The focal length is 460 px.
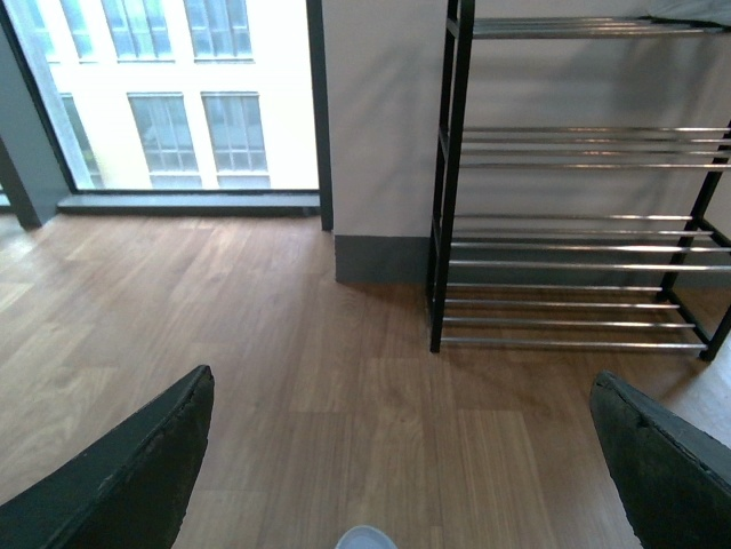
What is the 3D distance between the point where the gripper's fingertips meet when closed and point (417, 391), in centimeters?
67.5

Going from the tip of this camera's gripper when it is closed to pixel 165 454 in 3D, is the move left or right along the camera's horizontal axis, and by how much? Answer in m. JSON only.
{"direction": "left", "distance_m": 0.042}

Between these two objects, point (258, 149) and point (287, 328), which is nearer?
point (287, 328)

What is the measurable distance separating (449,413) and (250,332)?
410 millimetres

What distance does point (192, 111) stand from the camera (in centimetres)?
138.2

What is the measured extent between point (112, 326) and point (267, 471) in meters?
0.50

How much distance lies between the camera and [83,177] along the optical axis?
4.928 feet

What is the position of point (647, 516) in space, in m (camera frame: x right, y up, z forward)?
(0.049, -0.041, 0.079)

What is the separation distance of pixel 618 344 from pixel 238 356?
2.279 ft

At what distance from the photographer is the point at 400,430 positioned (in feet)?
2.26

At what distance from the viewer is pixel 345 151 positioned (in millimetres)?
918

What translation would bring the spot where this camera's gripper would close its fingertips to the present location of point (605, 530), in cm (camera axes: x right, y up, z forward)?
(29.1, -28.9, 46.0)

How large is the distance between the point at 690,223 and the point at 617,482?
1063 mm

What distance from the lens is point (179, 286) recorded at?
40.86 inches

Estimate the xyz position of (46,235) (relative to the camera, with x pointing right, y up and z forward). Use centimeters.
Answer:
(-90.3, 12.7, 127.3)

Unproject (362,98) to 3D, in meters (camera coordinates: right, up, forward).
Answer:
(-0.006, 0.335, 0.840)

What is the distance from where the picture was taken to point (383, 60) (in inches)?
31.04

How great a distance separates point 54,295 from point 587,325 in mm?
1135

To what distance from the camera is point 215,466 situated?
2.105 feet

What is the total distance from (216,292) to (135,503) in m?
0.99

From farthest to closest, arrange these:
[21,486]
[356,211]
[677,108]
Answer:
[356,211], [677,108], [21,486]

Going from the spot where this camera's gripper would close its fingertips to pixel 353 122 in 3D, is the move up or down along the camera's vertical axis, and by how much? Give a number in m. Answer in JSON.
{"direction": "up", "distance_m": 0.324}

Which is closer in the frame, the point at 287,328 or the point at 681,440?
the point at 681,440

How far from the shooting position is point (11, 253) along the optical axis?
1.18 meters

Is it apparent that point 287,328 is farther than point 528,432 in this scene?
Yes

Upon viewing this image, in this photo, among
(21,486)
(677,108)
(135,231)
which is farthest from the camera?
(135,231)

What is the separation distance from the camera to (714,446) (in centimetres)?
7.3
